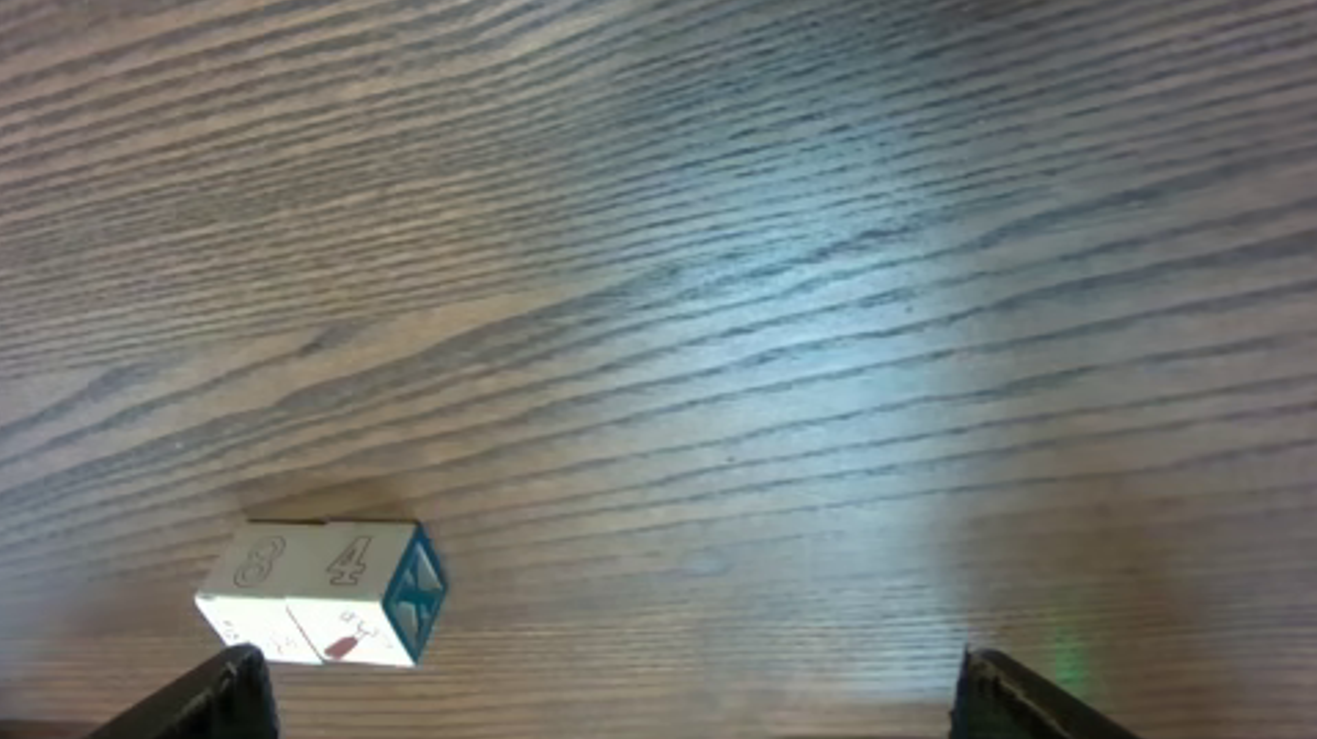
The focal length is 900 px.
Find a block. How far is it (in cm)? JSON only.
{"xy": [320, 592], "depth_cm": 24.5}
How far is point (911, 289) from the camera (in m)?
0.176
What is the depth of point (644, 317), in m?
0.195
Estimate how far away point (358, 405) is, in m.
0.233
